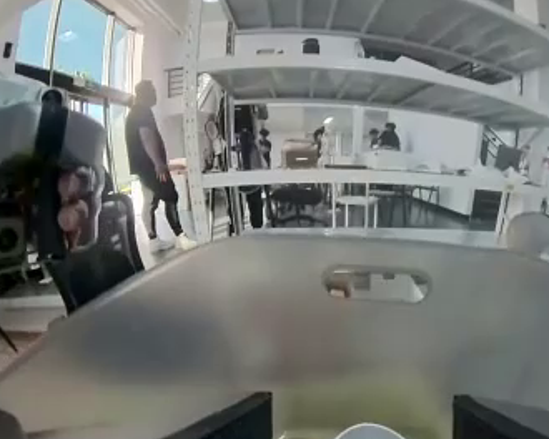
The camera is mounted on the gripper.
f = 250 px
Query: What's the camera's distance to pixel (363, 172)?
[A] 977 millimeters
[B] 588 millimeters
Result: [A] 977 millimeters
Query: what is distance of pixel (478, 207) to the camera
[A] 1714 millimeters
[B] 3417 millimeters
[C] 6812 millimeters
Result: [B] 3417 millimeters
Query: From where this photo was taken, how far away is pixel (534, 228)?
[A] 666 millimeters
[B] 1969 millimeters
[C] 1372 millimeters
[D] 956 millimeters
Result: [D] 956 millimeters
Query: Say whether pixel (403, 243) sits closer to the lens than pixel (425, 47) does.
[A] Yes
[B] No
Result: [A] Yes
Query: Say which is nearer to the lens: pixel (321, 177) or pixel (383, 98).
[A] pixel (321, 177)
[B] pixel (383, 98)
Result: [A] pixel (321, 177)
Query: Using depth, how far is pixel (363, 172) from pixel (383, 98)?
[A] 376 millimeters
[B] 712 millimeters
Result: [B] 712 millimeters
